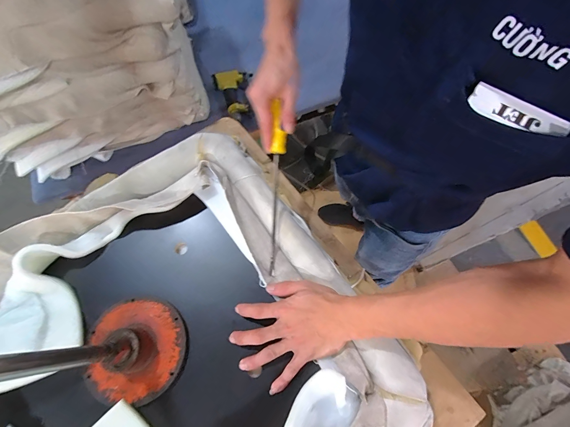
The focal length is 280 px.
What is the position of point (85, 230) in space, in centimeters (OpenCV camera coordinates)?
(-33.9, 2.8, 48.3)

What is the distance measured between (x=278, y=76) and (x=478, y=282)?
14.34 inches

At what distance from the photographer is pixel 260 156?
2.027 feet

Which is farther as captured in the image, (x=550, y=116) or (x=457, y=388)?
(x=457, y=388)

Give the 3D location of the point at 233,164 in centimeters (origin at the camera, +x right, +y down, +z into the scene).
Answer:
(-9.3, -8.8, 51.0)

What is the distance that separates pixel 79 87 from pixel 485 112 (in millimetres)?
817

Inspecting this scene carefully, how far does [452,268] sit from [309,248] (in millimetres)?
922

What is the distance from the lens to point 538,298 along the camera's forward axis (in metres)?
0.232

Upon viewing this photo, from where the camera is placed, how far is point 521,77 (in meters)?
0.169

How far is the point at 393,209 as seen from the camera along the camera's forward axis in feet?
1.426

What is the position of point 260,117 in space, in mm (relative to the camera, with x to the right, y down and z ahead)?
(-37, -147, 435)

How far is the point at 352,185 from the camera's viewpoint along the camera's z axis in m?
0.488

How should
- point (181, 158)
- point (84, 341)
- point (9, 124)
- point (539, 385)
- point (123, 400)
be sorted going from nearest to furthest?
1. point (123, 400)
2. point (84, 341)
3. point (181, 158)
4. point (9, 124)
5. point (539, 385)

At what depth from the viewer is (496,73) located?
17.4 centimetres

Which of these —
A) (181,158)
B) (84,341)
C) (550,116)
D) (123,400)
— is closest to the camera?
(550,116)

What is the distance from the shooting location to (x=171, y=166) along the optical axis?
1.684 ft

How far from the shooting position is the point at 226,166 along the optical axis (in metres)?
0.506

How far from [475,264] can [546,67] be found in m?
1.554

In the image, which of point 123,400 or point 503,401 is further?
point 503,401

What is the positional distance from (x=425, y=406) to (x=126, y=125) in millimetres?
953

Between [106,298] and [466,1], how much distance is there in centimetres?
53.6

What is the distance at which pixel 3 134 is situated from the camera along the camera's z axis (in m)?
0.684

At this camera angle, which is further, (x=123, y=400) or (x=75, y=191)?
(x=75, y=191)
